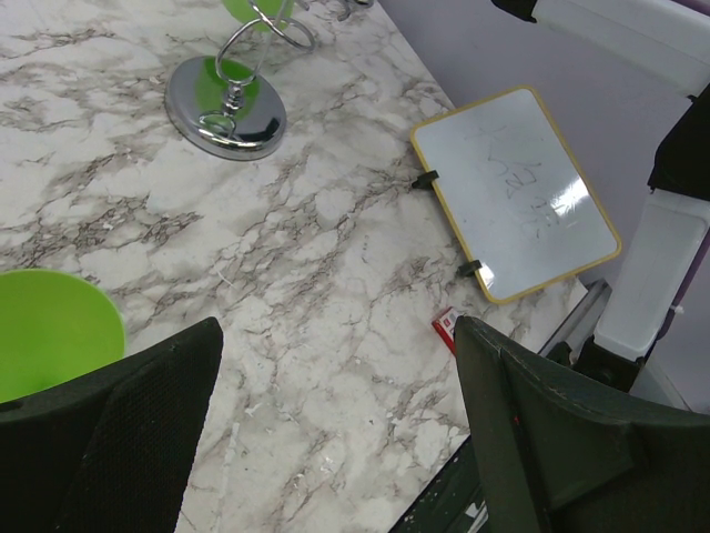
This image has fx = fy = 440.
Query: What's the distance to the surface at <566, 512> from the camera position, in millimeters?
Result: 73 mm, roughly.
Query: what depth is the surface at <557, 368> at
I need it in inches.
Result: It's roughly 3.8 in from the lens.
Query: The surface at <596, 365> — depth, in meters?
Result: Maybe 0.515 m.
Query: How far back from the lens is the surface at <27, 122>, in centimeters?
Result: Estimated at 41.5 cm.
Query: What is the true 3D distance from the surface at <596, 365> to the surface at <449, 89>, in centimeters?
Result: I get 59.7 cm.
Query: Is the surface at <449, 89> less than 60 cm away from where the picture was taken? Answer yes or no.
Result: no
